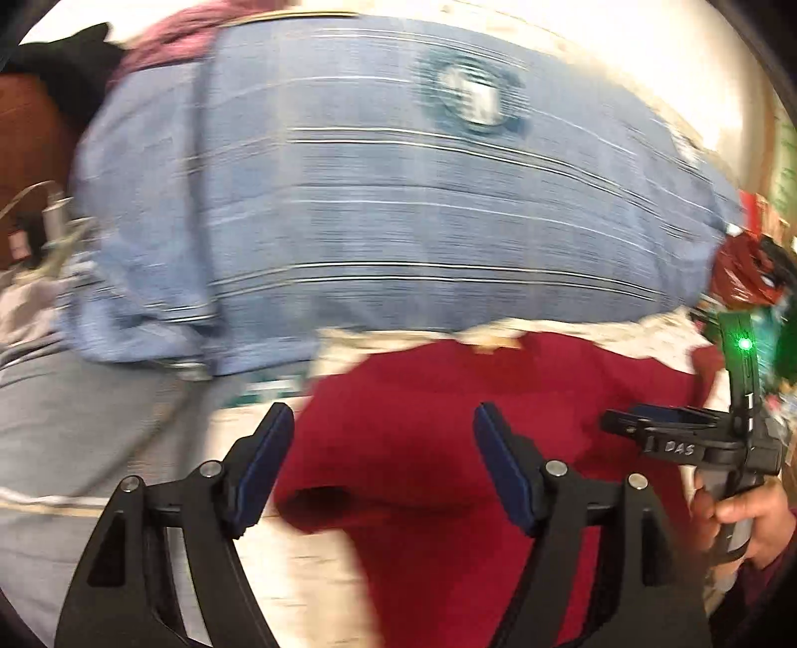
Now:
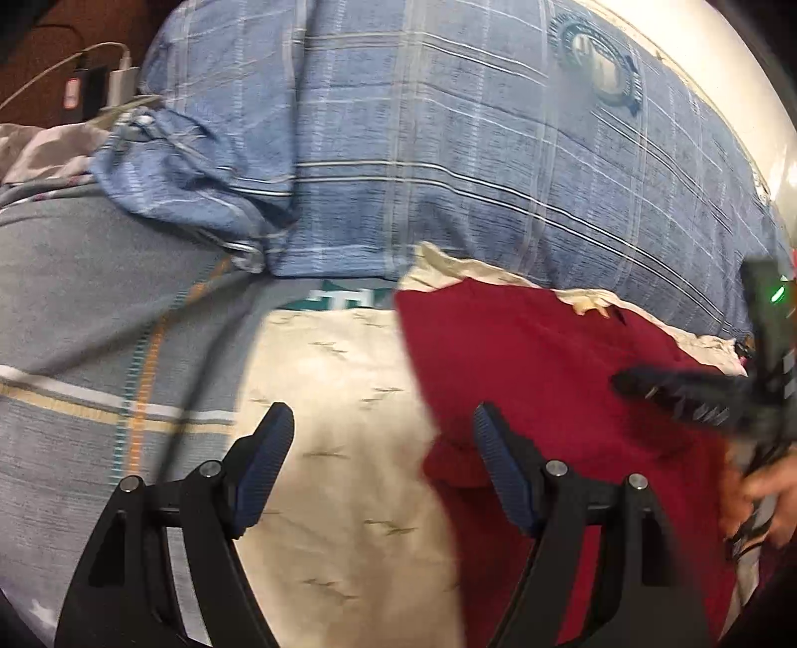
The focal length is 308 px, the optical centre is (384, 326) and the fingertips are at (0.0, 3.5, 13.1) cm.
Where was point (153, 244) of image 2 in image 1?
[123, 381]
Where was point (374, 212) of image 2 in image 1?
[282, 311]
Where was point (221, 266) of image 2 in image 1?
[177, 385]
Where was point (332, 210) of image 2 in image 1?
[250, 316]
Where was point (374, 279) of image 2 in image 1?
[297, 363]
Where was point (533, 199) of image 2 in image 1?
[421, 263]
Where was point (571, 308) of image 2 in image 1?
[477, 350]
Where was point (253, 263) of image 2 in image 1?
[200, 373]
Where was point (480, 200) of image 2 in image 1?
[369, 280]
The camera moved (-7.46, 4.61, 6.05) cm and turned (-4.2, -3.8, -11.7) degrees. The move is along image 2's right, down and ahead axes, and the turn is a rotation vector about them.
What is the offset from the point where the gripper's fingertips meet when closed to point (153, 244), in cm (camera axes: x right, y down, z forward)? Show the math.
Same point in image 1: (123, 381)
Lens distortion: too large to triangulate
Estimated depth ≈ 17.2 cm
Right of the camera ≈ -16.9 cm
Down from the camera ≈ -6.0 cm
From the fingertips = (right, down, depth) − fingertips = (-16.9, -6.0, 17.2) − (0.0, 3.5, 13.1) = (-16.9, -9.5, 4.1) cm
Between the fingers? no
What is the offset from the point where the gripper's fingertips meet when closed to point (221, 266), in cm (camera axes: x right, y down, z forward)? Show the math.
Same point in image 1: (177, 385)
Lens distortion: too large to triangulate
Estimated depth ≈ 22.7 cm
Right of the camera ≈ -13.5 cm
Down from the camera ≈ -5.0 cm
From the fingertips = (right, down, depth) − fingertips = (-13.5, -5.0, 22.7) − (0.0, 3.5, 13.1) = (-13.5, -8.5, 9.6) cm
Between the fingers? no
